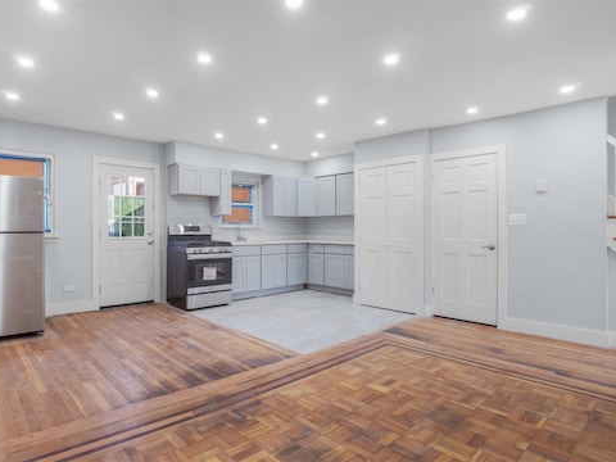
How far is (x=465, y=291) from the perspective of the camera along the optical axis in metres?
4.72

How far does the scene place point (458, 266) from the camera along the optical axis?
4772mm

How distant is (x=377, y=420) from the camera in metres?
2.24

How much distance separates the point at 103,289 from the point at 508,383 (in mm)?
4789

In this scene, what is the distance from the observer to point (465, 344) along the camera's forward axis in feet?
12.4

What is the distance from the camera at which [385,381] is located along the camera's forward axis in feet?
9.15

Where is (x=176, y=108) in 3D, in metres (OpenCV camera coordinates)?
(-1.45, -1.34, 3.87)

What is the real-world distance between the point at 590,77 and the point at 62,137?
5.77 metres

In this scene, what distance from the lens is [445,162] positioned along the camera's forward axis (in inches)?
191

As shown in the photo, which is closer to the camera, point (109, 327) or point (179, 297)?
point (109, 327)

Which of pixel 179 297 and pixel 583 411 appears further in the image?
pixel 179 297

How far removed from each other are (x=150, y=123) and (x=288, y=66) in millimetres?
2323

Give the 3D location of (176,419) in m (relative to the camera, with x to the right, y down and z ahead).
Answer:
(-0.79, 1.13, 2.11)

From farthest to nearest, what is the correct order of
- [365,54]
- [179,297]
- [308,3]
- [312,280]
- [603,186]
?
[312,280] > [179,297] > [603,186] > [365,54] > [308,3]

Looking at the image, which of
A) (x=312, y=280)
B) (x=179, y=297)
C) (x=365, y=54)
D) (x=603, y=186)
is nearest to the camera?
(x=365, y=54)

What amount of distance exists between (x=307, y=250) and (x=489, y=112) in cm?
368

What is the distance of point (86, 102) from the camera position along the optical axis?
359 centimetres

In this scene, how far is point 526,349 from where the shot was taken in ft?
12.1

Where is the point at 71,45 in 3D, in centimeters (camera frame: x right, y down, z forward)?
(-172, -134, 247)

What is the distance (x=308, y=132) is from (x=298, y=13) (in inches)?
111

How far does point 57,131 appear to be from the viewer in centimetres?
446

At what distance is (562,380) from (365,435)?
182 cm

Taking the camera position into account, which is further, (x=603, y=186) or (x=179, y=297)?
(x=179, y=297)
